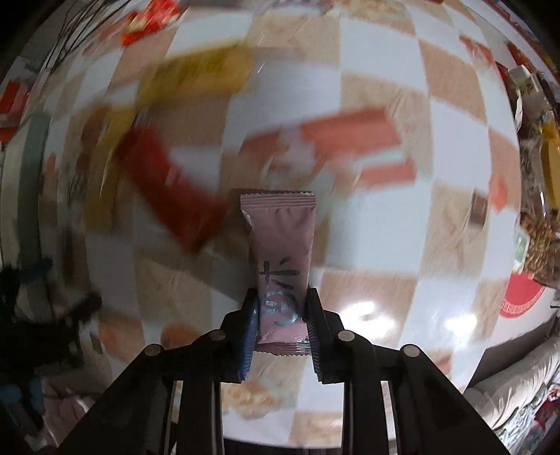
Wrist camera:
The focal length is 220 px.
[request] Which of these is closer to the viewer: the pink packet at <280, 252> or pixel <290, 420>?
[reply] The pink packet at <280, 252> is closer to the camera.
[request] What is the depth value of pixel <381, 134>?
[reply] Estimated at 0.111 m.
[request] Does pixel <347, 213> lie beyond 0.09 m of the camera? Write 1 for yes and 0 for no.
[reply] 1
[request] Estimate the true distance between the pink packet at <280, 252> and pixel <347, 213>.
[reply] ~0.045 m
